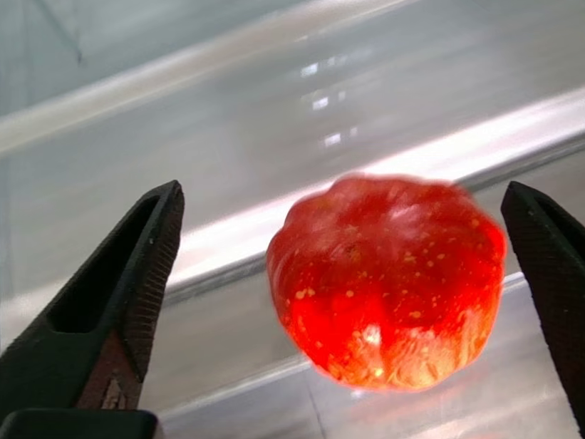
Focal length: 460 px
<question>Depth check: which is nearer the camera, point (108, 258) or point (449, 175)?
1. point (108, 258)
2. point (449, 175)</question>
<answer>1. point (108, 258)</answer>
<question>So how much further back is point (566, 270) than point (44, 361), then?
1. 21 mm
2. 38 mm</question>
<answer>1. 21 mm</answer>
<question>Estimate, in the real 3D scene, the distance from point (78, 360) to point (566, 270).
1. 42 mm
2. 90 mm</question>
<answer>2. 90 mm</answer>
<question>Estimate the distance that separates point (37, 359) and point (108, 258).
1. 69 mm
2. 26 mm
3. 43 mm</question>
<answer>2. 26 mm</answer>
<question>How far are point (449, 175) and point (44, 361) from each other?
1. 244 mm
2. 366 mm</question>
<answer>1. 244 mm</answer>
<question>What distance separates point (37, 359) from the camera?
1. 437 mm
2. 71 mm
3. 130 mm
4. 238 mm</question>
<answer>2. 71 mm</answer>
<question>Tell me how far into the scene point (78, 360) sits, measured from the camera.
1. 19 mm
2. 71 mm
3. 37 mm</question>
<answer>2. 71 mm</answer>
